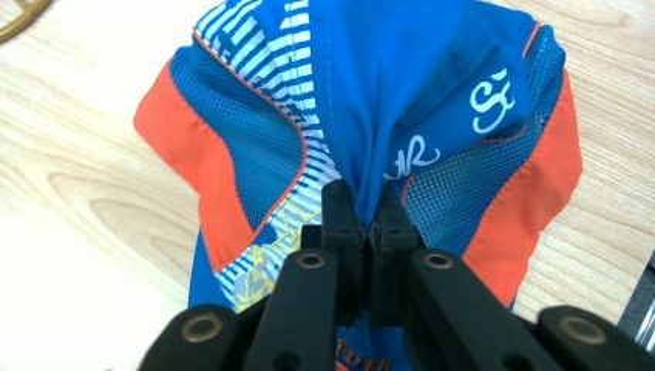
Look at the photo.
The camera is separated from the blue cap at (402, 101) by 0.097m.
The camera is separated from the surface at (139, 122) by 0.160m.
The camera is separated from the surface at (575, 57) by 0.172m.
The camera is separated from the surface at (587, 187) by 0.167m.
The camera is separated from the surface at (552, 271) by 0.165m.
